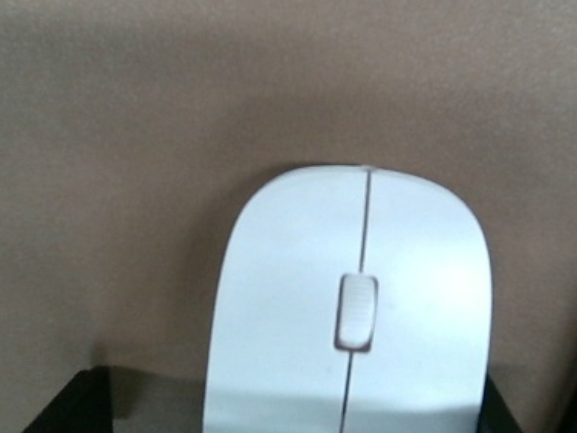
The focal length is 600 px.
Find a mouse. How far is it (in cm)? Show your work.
Pixel: (346, 367)
Endpoints: (209, 354), (484, 376)
Size in pixels = sqrt((484 - 209)^2 + (376 - 354)^2) = 276 px
Real size ≈ 5.2 cm
Depth = focal length * real size / size in pixels = 600 * 5.2 / 276 = 11.3 cm
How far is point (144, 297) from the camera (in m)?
0.133
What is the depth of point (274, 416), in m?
0.114
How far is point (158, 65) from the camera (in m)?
0.121
